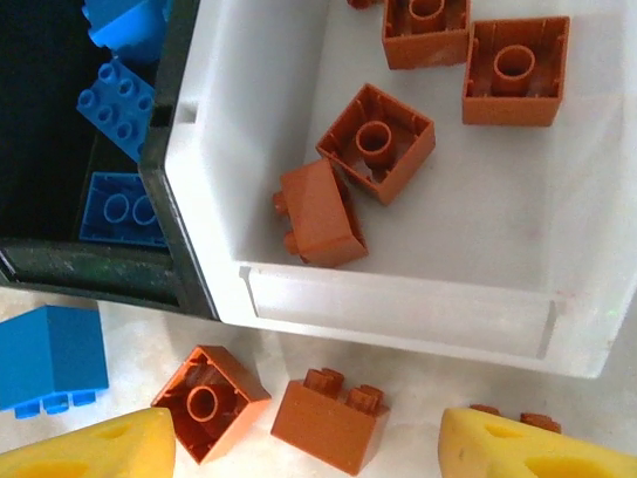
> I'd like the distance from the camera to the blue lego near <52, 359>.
approximately 18.5 cm
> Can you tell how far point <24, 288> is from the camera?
approximately 19.7 cm
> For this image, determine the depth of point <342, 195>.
approximately 16.6 cm
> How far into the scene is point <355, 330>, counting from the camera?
approximately 14.8 cm
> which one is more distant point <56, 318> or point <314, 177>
point <56, 318>
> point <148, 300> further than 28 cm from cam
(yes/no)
no
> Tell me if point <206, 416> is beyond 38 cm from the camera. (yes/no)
no
